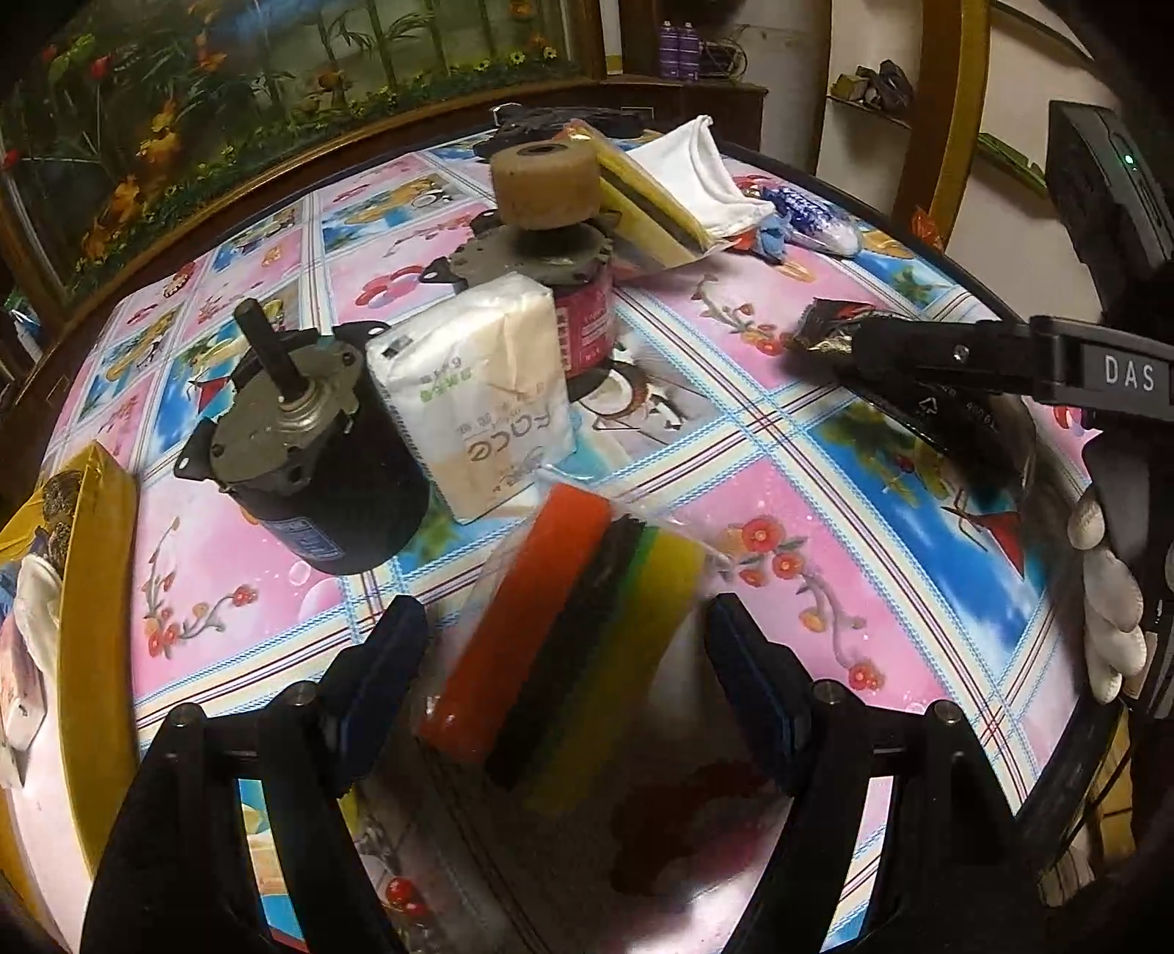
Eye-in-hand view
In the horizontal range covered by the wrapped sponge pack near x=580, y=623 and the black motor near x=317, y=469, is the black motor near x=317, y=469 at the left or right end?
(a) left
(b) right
a
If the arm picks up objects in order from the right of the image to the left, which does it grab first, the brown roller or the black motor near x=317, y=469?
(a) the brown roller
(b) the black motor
a
